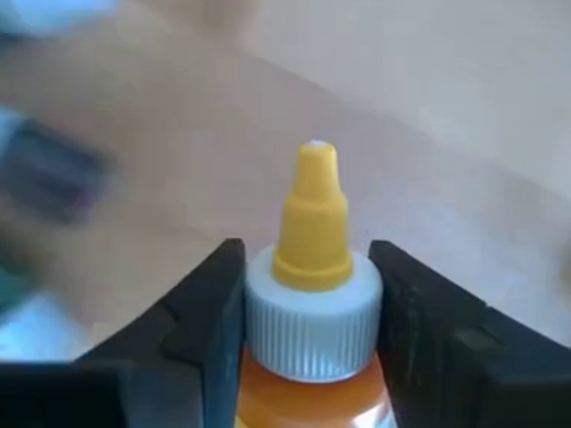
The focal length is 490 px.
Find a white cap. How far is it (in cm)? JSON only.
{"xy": [314, 282], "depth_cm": 8.3}
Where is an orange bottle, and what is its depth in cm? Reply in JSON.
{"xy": [314, 401], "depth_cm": 8.3}
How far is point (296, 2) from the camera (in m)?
0.12
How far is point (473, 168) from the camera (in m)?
0.13
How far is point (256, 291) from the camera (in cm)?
8.5
